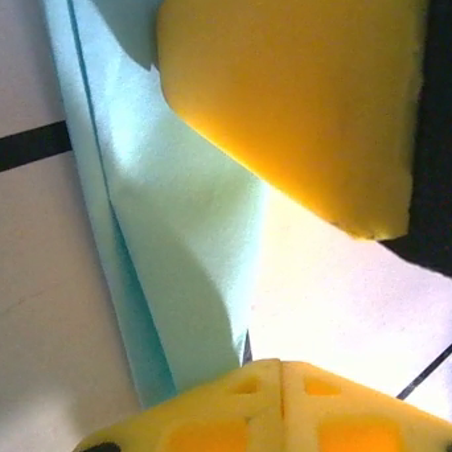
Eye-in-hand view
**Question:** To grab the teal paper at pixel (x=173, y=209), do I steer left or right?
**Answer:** left

